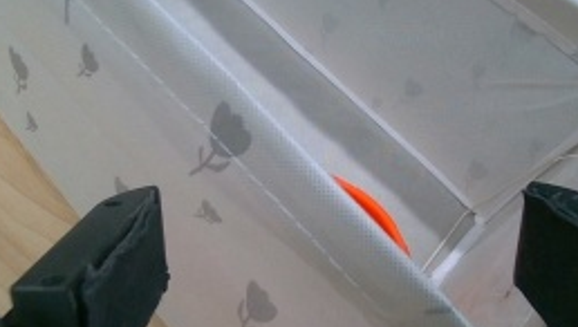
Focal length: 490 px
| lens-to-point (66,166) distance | 29.3 cm |
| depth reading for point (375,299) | 15.1 cm |
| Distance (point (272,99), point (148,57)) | 26.7 cm |
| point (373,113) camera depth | 46.9 cm |
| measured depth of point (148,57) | 17.8 cm |
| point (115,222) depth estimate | 8.2 cm |
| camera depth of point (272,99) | 44.2 cm |
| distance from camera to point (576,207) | 8.4 cm |
